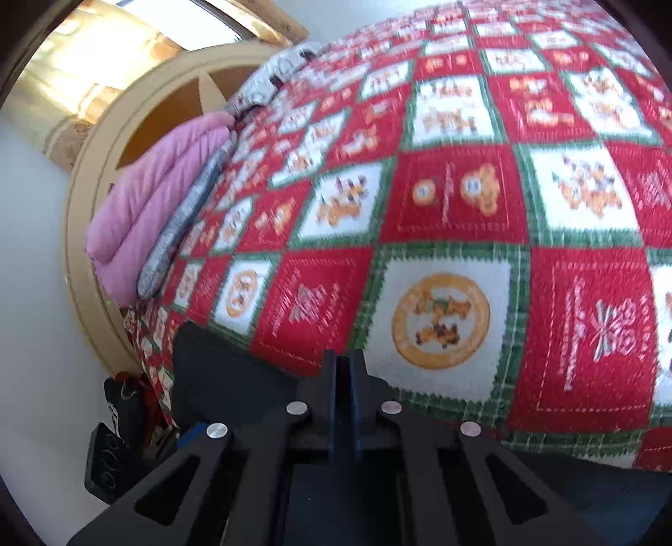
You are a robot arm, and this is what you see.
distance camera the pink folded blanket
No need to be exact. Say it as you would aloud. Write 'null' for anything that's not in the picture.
eighteen inches

